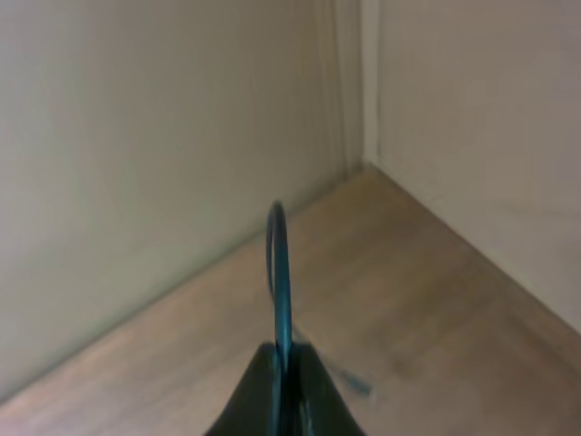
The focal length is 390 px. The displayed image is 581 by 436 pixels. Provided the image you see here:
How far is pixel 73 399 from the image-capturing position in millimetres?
482

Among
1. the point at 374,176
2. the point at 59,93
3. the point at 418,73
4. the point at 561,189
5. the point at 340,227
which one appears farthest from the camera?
the point at 374,176

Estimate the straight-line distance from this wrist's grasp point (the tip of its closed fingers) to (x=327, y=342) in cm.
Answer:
39.5

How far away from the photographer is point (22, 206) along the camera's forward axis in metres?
0.363

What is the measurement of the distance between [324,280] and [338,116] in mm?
219

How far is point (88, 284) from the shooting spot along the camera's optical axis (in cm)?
46.9

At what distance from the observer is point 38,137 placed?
33.2 centimetres

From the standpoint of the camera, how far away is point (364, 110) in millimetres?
545

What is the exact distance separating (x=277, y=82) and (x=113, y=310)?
1.192 ft

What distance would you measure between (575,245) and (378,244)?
0.225 m

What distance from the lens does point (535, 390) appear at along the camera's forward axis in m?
0.405

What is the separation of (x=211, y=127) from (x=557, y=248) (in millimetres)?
374

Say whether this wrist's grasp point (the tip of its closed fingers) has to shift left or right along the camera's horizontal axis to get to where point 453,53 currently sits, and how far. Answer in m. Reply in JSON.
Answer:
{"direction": "right", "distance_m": 0.156}

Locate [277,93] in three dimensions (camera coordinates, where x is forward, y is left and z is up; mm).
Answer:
(450, 14, 142)

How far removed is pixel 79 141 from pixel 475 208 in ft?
1.405

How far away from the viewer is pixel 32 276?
417mm

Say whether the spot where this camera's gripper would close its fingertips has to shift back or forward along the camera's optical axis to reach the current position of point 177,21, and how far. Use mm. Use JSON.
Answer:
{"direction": "forward", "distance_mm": 242}

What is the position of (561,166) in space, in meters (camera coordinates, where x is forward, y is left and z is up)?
(0.334, -0.231, 0.044)

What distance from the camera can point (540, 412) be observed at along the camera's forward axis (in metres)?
0.393

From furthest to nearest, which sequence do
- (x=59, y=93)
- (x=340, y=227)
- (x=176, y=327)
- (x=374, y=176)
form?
(x=374, y=176) → (x=340, y=227) → (x=176, y=327) → (x=59, y=93)

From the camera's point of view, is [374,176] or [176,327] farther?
[374,176]

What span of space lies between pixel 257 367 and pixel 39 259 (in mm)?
421

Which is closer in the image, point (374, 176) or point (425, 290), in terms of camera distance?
point (425, 290)

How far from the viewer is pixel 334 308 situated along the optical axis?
1.619 ft

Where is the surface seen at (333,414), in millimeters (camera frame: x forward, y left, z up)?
(60, -7, -30)

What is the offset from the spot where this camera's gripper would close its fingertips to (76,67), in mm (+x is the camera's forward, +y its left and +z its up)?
(221, 173, 157)

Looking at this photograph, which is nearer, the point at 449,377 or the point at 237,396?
the point at 237,396
